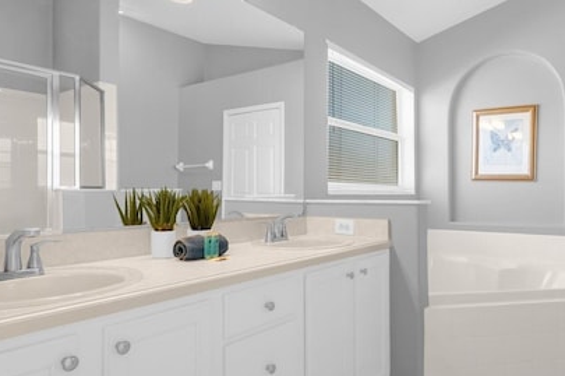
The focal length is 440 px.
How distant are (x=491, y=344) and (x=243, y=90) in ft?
5.83

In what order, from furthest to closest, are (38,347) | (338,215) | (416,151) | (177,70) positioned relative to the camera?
(416,151), (338,215), (177,70), (38,347)

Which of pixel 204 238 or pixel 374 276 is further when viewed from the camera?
pixel 374 276

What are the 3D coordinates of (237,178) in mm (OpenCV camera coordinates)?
(-203, -46, 2183)

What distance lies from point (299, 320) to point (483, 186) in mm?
2684

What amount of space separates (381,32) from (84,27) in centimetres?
248

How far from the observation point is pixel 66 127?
1.51 meters

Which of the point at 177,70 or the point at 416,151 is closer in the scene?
the point at 177,70

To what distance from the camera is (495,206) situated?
3543mm

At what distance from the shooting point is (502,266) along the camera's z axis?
123 inches

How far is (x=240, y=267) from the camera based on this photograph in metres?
1.41

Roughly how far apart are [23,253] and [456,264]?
9.66 feet

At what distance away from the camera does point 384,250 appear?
2.12 metres

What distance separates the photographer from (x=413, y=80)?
13.0ft

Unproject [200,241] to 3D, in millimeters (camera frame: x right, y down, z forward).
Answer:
(-285, 191, 1633)

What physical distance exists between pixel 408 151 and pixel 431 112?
1.35ft

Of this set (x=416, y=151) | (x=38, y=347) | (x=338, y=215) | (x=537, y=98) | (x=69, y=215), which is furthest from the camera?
(x=416, y=151)

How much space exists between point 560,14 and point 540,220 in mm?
1622

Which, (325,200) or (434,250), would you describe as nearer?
(325,200)

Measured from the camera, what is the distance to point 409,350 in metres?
2.10

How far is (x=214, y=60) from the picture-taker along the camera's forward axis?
207 cm

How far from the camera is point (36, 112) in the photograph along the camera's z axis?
1.45 meters

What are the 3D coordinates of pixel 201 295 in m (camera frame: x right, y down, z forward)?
(-0.21, 0.30, 1.25)
